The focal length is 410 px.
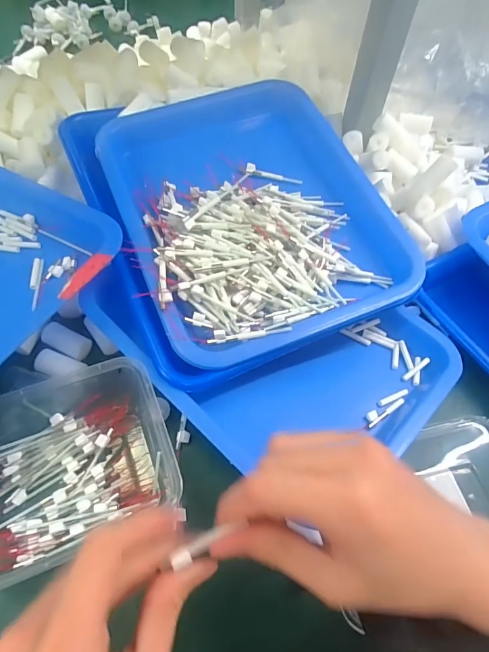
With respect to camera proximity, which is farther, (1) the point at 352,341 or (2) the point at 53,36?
(2) the point at 53,36

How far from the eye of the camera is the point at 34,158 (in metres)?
0.415

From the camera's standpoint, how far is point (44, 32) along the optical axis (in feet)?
2.174

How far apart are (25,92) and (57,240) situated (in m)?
0.206

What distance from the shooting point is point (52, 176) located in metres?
0.421

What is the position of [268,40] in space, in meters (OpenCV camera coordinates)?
(0.034, -0.406, 0.579)

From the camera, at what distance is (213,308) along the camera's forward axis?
32.0 cm

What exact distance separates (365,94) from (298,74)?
106 millimetres

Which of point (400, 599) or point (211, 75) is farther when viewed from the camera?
point (211, 75)

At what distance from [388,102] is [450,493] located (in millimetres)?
462

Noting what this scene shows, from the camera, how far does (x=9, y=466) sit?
11.92 inches

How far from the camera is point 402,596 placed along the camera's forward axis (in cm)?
16.8

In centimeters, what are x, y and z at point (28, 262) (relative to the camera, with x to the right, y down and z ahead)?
(-18.3, -5.4, 34.7)

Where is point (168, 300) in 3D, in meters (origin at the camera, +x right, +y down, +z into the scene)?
(-0.058, -0.020, 0.314)

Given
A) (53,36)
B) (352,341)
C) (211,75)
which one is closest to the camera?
(352,341)

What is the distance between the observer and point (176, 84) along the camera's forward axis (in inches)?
18.89

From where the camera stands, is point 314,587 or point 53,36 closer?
point 314,587

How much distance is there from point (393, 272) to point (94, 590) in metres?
0.322

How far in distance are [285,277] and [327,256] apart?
1.80 inches

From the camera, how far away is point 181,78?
0.480 metres

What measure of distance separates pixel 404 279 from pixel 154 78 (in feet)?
1.236

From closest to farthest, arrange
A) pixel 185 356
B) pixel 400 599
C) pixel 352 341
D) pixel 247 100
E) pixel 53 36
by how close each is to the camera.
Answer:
pixel 400 599, pixel 185 356, pixel 352 341, pixel 247 100, pixel 53 36

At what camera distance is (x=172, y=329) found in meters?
0.307
